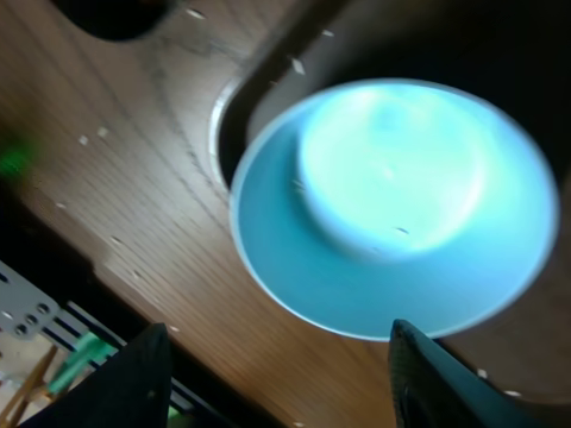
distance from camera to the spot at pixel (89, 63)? Somewhere near 19.3 cm.
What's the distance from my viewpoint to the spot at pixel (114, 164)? I'd say 22.4 cm.
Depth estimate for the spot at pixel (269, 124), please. Depth: 19.2 cm.
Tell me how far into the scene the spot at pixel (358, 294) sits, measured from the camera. I'd estimate 20.6 cm.
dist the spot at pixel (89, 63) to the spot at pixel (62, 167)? Best guess: 7.1 cm.
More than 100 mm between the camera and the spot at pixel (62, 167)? yes
